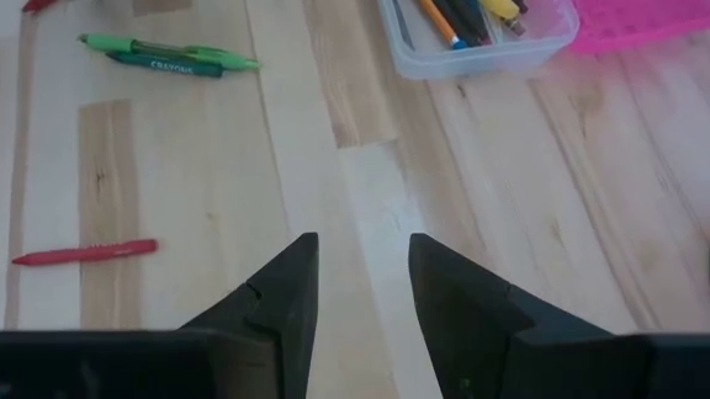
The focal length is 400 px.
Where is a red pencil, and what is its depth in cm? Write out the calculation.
Pixel: (134, 246)
Edge pixels: (12, 262), (157, 245)
Apparent size = √((157 - 12)² + (262 - 245)²) = 146 px
True size ≈ 9.0 cm
Depth = focal length × true size / apparent size = 400 × 9.0 / 146 = 24.7 cm
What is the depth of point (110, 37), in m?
0.300
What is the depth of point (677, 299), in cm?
25.2
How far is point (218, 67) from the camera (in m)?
0.297
